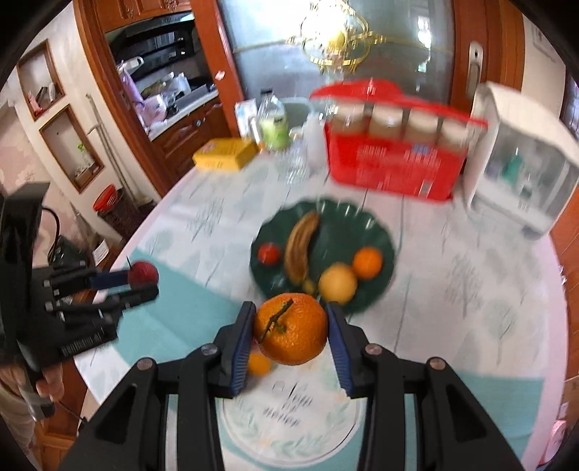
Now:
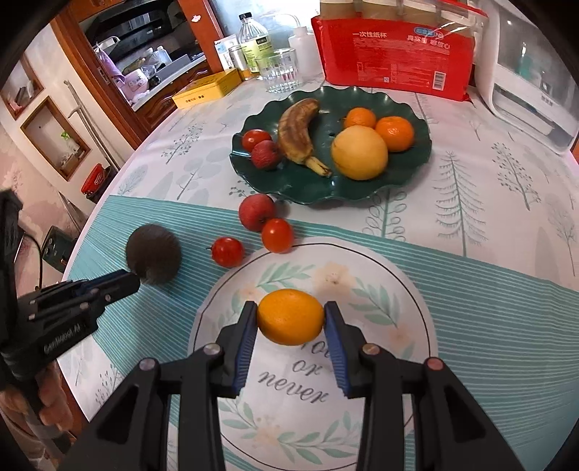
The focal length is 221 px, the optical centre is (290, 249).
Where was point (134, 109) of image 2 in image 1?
[151, 138]
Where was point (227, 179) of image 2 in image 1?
[245, 278]
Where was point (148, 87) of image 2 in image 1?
[166, 116]
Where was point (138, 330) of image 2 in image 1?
hidden
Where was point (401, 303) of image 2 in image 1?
hidden
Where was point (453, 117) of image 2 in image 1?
[428, 228]
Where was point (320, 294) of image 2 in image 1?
[301, 371]
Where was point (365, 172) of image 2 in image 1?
[338, 301]
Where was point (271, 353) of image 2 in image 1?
[271, 398]
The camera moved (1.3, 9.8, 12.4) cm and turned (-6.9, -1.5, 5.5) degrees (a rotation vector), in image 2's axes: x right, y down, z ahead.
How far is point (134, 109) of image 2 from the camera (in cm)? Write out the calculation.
In image 1: (151, 138)
Lens distortion: too large to triangulate
Estimated depth ≈ 84.1 cm
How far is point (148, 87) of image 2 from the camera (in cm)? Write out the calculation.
In image 1: (166, 116)
Lens distortion: too large to triangulate
Estimated depth ≈ 91.2 cm
